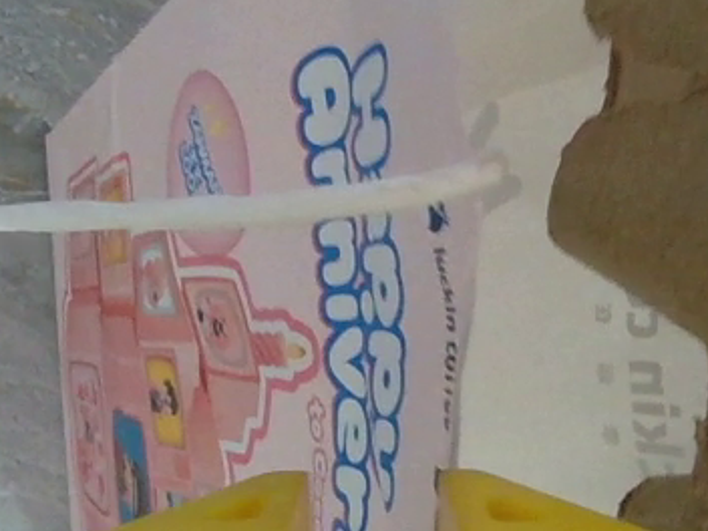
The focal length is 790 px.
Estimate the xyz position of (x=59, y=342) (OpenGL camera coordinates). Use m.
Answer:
(-0.129, -0.034, -0.349)

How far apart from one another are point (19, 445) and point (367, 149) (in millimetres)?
285

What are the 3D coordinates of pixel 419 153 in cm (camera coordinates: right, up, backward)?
(0.9, 1.5, -10.7)

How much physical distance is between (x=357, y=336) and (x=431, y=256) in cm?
2.5

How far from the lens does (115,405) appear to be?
269 millimetres

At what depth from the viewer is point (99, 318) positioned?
0.28 m

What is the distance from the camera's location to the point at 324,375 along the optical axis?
0.13 meters

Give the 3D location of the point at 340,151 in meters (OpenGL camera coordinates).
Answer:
(-0.002, 0.018, -0.126)

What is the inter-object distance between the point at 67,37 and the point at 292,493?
1.107 ft

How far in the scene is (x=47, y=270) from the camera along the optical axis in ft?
1.17

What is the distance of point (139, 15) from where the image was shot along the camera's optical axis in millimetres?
383

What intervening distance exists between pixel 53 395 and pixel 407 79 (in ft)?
0.96

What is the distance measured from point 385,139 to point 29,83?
0.963 feet

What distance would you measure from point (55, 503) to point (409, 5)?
0.31 meters

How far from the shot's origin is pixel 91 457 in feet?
1.02

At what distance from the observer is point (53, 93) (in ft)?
1.19

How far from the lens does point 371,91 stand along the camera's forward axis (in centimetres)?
11.7

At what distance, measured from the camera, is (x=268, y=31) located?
14.6cm
